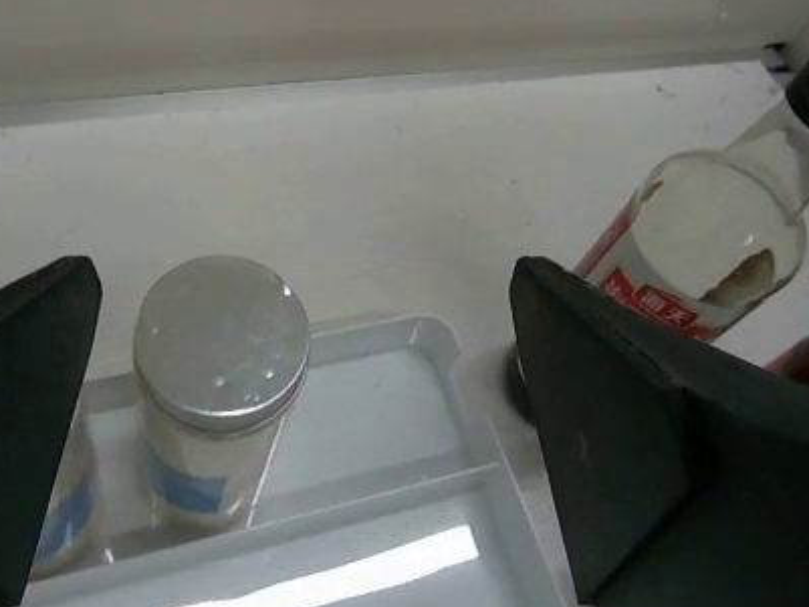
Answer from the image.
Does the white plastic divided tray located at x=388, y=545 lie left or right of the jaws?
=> right
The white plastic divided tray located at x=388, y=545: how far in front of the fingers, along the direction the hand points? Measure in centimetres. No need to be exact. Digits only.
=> 2
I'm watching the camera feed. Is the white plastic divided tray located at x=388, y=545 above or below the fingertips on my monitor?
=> below
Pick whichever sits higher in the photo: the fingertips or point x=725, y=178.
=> point x=725, y=178
